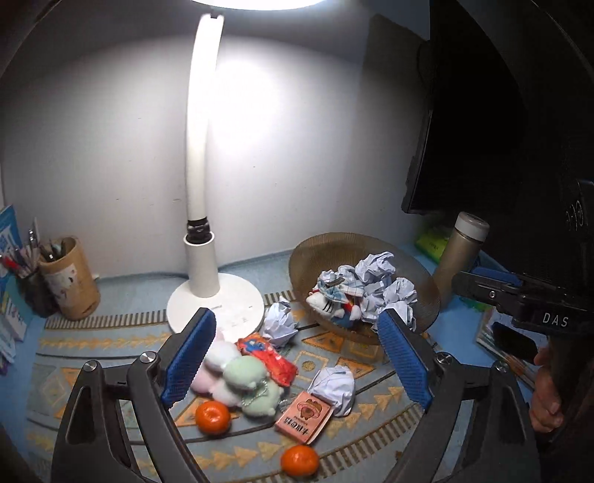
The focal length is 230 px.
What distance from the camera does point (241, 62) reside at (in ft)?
0.81

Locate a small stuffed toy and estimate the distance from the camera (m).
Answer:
(327, 302), 0.321 m

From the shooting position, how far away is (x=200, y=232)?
297mm

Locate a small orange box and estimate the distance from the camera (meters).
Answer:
(304, 417), 0.202 meters

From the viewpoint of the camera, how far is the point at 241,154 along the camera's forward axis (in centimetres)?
33.2

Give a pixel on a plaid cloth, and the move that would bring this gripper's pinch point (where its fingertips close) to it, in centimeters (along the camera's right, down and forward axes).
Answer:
[347,284], offset (8.8, 2.6, 24.0)

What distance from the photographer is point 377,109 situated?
36.7 centimetres

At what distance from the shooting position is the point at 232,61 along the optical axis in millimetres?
242

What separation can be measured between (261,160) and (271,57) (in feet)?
0.58

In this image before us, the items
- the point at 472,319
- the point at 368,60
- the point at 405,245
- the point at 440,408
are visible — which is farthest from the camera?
the point at 405,245

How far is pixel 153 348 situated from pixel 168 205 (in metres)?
0.22

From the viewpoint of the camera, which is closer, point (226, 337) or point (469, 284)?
point (469, 284)

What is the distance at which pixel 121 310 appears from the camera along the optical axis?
0.979 ft

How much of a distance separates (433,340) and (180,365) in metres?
0.41

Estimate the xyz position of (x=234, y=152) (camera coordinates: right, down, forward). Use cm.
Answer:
(-9.4, -14.8, 32.6)

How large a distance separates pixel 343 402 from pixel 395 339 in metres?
0.20

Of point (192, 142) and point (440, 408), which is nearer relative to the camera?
point (440, 408)

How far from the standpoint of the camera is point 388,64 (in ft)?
1.03

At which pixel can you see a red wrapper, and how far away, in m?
[267,355], 0.259 m

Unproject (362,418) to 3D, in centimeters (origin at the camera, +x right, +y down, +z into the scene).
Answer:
(8.5, 21.4, 21.7)

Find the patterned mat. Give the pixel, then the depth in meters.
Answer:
(111, 341), 0.244 meters

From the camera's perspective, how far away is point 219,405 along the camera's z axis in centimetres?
19.5

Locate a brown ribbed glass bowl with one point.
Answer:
[319, 253]
